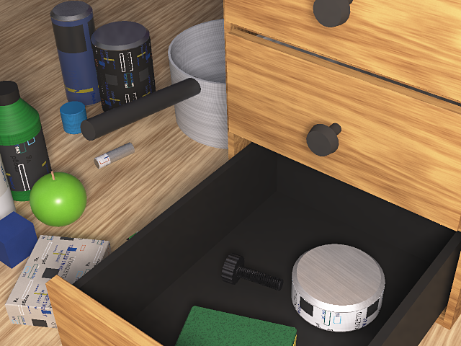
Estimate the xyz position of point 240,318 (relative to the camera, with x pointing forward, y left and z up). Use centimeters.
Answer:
(62.5, -0.9, -12.8)

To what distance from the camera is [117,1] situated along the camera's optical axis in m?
1.222

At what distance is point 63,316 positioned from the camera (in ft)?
1.882

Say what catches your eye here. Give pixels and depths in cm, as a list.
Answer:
- can (76, 50): 90.9 cm

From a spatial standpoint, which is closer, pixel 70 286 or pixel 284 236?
pixel 70 286

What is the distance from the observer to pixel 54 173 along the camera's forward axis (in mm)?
768

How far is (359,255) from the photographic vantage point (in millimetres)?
672

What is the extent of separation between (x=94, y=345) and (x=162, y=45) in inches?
24.72

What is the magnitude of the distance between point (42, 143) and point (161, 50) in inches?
13.52

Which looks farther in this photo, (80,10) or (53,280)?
(80,10)

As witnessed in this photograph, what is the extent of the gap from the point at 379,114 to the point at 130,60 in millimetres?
409

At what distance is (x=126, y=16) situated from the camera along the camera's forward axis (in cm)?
117.8

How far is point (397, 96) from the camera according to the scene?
546mm

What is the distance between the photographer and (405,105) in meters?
0.546

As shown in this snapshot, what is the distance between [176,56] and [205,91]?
110 mm

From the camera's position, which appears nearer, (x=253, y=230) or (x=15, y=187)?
(x=253, y=230)

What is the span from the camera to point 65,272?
688 millimetres

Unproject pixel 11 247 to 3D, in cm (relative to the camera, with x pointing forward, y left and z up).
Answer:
(72.1, 22.2, -7.5)
